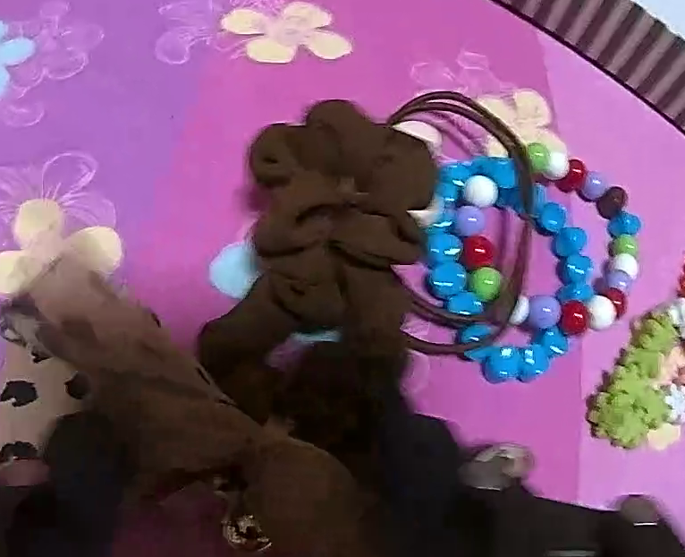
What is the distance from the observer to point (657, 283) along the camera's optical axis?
171 mm

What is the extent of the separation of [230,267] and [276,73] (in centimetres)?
7.3

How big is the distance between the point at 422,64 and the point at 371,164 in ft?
0.29

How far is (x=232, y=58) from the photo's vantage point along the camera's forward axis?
0.17 meters

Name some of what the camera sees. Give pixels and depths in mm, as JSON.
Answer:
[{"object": "dark brown scrunchie", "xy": [327, 209], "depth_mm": 121}, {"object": "tan leopard-print bow", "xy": [131, 371], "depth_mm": 102}]

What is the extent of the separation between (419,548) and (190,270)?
0.09m

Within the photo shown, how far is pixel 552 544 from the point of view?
71 millimetres

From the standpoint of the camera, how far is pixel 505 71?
19.7 centimetres

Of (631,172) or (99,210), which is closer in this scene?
(99,210)

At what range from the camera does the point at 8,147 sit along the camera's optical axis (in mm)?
143

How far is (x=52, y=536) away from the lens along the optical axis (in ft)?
0.22

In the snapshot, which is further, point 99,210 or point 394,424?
point 99,210

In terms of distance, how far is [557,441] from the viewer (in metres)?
0.14

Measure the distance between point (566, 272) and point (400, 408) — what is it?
81 mm

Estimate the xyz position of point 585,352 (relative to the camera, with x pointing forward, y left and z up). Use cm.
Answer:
(15.3, -7.3, -2.3)

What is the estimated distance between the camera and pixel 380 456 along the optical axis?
0.309 ft

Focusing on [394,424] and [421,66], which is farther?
[421,66]

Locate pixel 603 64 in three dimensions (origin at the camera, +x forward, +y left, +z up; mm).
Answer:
(210, -118, 89)
